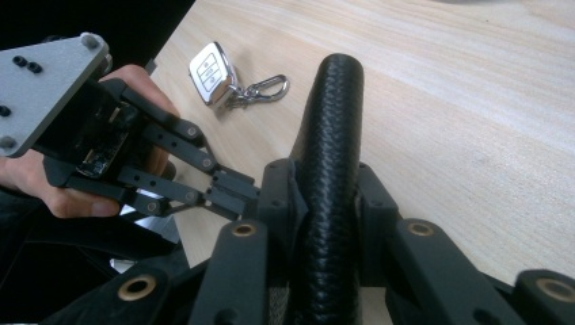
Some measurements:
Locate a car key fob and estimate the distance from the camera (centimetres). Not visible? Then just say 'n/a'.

<212, 71>, 26.2cm

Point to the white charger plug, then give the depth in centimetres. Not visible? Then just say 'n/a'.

n/a

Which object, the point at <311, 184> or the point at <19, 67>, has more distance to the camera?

point at <19, 67>

